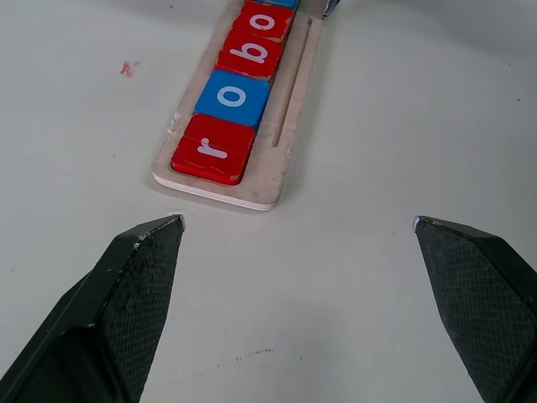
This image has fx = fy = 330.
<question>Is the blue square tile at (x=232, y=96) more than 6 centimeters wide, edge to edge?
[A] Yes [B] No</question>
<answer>B</answer>
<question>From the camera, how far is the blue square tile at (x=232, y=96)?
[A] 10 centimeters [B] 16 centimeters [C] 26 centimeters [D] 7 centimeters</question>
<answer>B</answer>
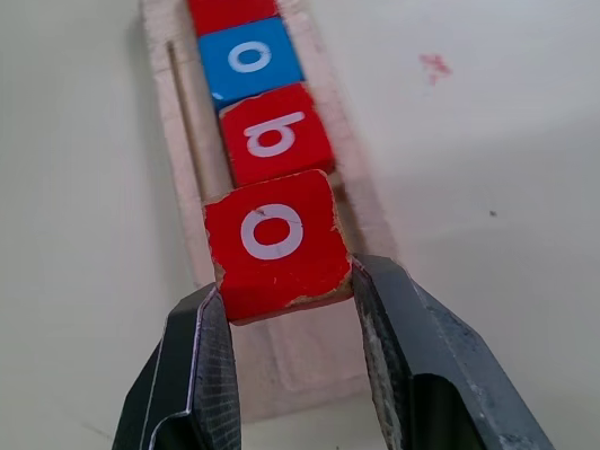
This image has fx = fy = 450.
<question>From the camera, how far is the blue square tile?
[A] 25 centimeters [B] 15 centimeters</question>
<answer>B</answer>
